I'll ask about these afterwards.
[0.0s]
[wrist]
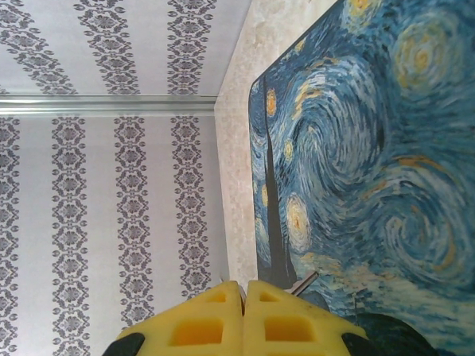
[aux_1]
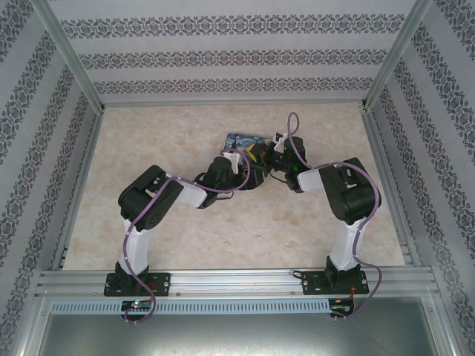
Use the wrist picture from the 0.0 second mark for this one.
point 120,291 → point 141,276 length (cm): 5
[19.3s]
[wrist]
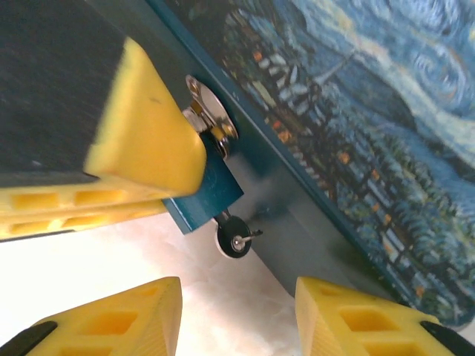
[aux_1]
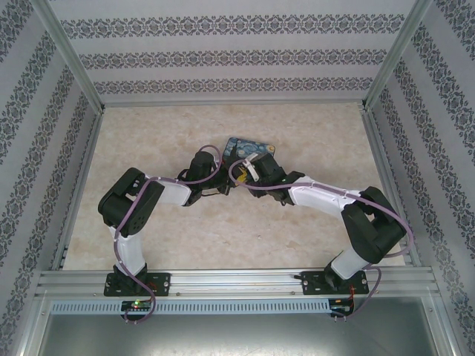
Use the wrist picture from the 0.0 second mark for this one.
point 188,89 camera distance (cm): 74
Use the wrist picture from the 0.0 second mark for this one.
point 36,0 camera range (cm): 44
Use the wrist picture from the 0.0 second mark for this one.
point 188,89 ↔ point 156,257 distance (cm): 40
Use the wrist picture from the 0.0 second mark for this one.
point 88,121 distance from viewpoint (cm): 74
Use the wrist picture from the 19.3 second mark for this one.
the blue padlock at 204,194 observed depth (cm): 9
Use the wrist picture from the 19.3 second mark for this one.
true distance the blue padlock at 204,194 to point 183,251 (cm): 8
